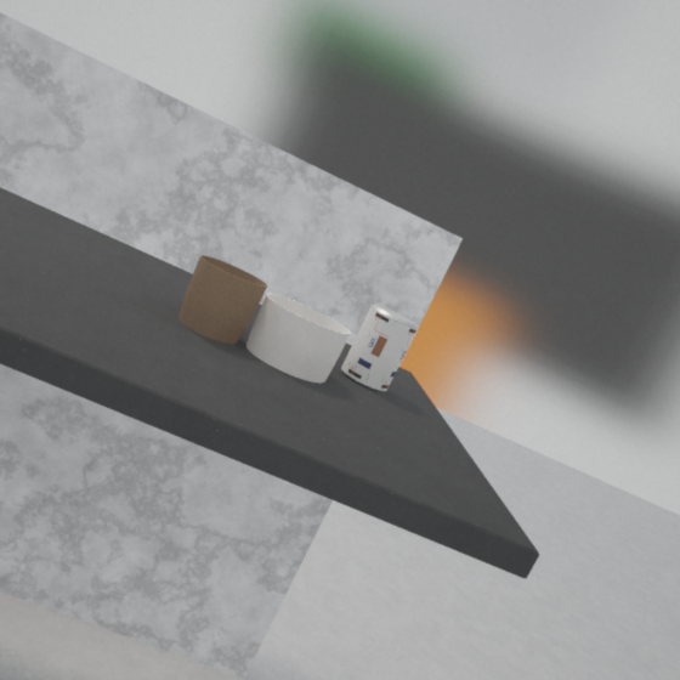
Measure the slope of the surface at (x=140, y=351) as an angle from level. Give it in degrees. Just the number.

0

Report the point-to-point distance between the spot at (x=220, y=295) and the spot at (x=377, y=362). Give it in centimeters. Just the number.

25.7

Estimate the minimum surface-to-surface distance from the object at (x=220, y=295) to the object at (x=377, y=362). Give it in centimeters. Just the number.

17.0

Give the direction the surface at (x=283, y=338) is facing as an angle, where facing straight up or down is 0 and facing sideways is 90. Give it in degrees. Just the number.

88

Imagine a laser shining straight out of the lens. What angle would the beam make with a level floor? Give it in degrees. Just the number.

9

